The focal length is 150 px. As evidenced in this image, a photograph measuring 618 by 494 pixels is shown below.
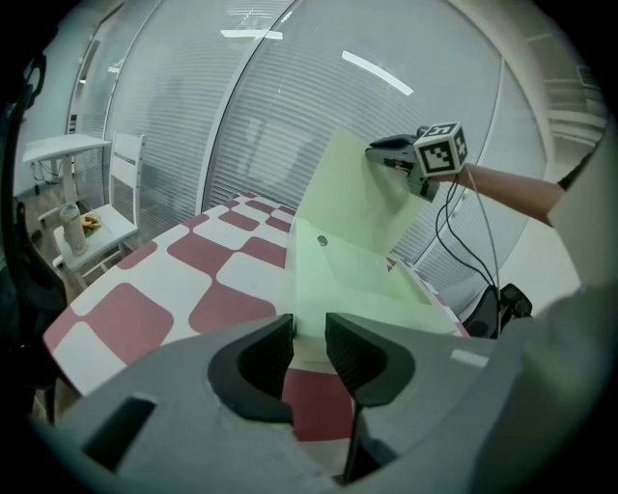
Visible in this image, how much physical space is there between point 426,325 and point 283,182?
588 mm

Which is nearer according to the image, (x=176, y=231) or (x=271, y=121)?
(x=176, y=231)

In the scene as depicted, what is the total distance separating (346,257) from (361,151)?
24.9 cm

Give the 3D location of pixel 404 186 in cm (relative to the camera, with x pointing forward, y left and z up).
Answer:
(32.1, -24.3, 14.8)

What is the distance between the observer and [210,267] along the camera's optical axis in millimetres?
171

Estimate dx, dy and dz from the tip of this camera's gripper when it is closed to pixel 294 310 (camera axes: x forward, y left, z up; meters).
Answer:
(0.020, 0.022, -0.009)

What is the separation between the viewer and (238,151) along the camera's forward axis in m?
0.48

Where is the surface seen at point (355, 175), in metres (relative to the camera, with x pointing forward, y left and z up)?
(0.303, -0.106, 0.157)

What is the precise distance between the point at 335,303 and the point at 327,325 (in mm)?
38

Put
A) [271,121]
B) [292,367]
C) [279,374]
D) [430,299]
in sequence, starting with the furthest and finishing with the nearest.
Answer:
[271,121]
[430,299]
[292,367]
[279,374]

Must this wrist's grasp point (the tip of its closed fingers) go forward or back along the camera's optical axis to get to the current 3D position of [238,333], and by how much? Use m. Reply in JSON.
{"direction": "back", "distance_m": 0.039}

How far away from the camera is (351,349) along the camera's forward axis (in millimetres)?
77

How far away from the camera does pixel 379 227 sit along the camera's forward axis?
373mm

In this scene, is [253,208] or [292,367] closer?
[292,367]

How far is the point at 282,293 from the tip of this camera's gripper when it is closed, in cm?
8.9

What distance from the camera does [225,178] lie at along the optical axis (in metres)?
0.53

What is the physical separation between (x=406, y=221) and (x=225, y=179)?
678 mm

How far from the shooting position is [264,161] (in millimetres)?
502

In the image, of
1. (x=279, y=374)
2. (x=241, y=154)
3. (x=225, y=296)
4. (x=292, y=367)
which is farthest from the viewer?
(x=241, y=154)

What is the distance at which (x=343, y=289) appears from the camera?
0.16m

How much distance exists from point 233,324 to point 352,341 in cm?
11.8

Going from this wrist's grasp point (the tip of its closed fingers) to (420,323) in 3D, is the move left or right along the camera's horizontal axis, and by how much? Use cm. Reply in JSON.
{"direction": "right", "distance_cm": 14.8}

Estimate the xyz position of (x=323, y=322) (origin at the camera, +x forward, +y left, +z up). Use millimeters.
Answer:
(125, -14, -73)

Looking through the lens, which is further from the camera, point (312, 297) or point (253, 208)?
point (253, 208)

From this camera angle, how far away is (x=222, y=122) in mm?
410

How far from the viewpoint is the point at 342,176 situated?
0.30 m

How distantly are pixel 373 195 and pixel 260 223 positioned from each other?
0.28 meters
